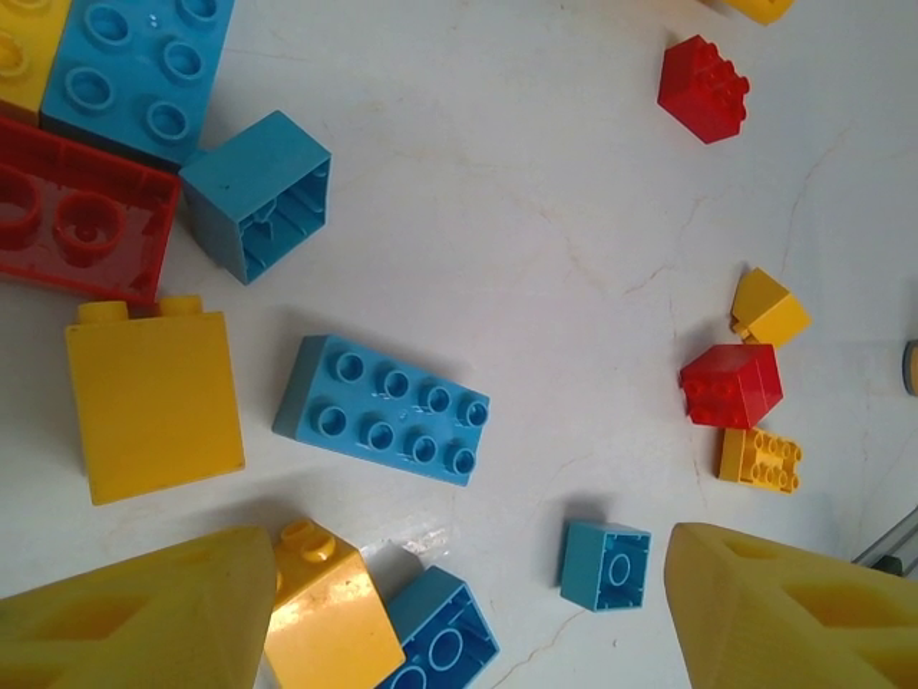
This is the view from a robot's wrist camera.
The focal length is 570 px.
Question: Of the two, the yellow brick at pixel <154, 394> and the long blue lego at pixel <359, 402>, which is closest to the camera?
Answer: The yellow brick sits closer.

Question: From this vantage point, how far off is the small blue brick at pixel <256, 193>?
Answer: The depth is 13.4 centimetres.

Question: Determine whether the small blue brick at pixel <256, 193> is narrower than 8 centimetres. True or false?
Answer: true

